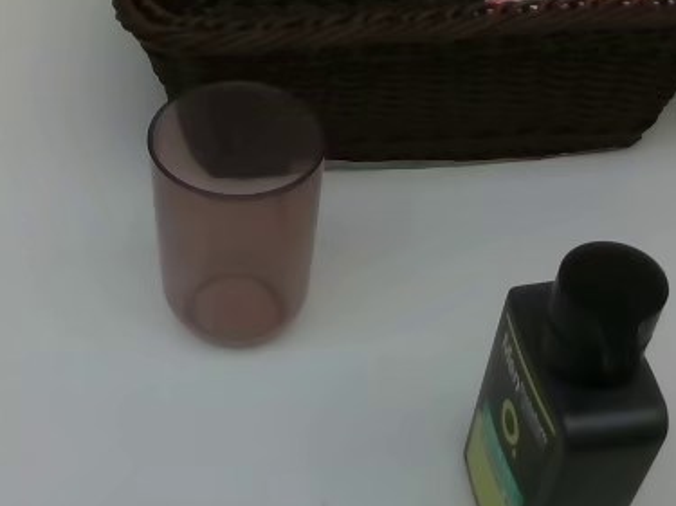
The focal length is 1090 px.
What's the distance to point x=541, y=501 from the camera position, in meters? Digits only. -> 0.360
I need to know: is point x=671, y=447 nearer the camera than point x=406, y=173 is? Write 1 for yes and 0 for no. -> 1
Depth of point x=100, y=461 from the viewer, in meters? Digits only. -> 0.424
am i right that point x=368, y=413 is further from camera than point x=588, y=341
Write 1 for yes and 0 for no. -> 1
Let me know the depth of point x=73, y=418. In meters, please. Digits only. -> 0.436
